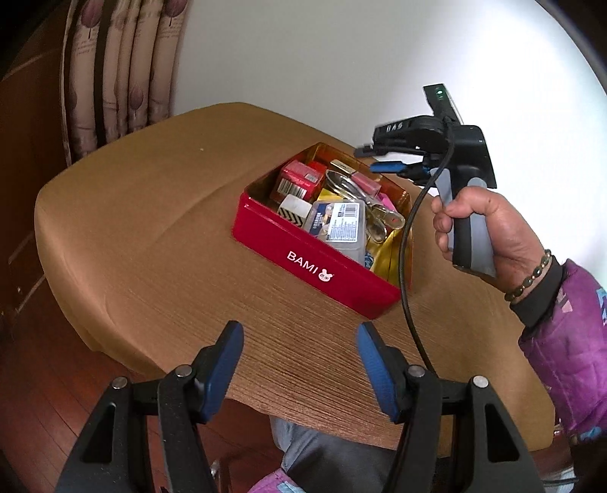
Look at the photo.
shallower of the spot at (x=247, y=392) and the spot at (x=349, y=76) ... the spot at (x=247, y=392)
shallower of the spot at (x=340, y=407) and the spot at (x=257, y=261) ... the spot at (x=340, y=407)
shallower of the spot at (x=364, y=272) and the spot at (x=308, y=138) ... the spot at (x=364, y=272)
